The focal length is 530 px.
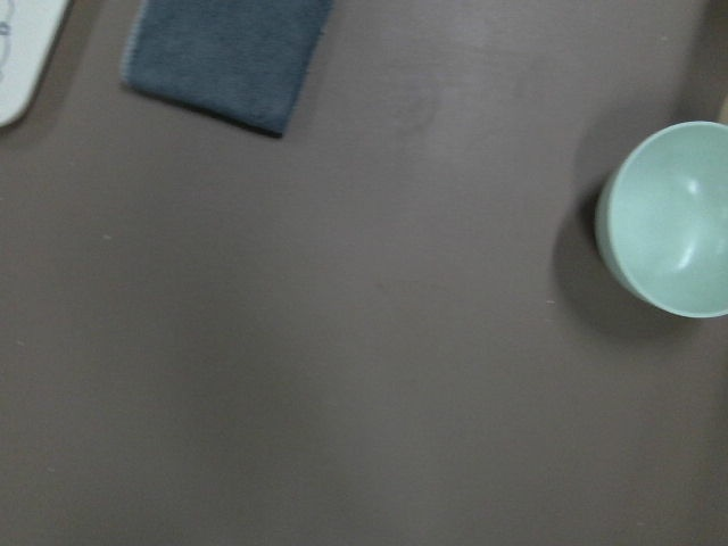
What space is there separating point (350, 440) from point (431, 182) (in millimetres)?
202

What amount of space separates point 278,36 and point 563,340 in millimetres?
313

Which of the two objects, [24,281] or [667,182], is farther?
[667,182]

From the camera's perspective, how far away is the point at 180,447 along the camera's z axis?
379 millimetres

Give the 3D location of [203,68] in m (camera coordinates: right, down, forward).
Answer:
(-0.117, -0.146, 0.378)

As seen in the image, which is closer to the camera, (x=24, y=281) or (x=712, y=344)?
(x=24, y=281)

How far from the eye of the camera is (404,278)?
0.395 m

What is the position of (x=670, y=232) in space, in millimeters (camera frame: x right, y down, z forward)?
(236, -30, 406)

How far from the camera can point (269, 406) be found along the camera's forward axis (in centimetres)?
38.5

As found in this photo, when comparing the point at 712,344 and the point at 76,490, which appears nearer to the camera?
the point at 76,490

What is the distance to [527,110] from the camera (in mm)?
406

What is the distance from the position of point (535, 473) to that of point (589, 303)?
0.137 m

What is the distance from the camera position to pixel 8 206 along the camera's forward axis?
372 mm

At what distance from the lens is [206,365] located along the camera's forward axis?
382 millimetres

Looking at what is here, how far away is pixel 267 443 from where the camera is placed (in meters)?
0.384

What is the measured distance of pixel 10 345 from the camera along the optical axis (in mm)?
371

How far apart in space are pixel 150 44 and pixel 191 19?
0.113 ft

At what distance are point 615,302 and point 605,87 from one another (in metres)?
0.169

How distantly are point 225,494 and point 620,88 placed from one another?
1.413 ft

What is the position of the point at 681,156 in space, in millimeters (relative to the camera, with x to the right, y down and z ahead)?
(236, -86, 392)

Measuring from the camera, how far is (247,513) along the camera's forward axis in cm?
38.2
